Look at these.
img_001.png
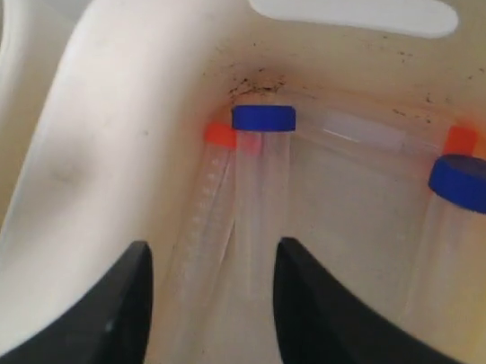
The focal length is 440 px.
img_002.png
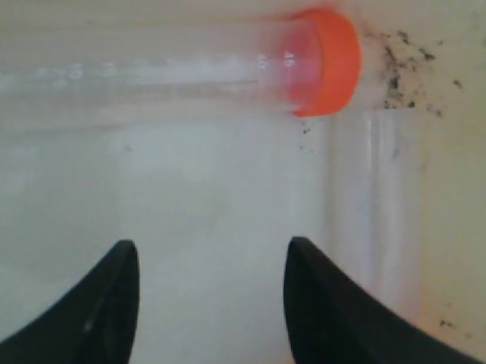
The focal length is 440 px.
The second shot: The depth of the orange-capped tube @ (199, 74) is fifteen centimetres.
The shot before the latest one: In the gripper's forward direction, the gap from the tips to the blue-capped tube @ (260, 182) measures fourteen centimetres.
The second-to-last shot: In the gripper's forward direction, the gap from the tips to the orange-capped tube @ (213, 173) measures fifteen centimetres.
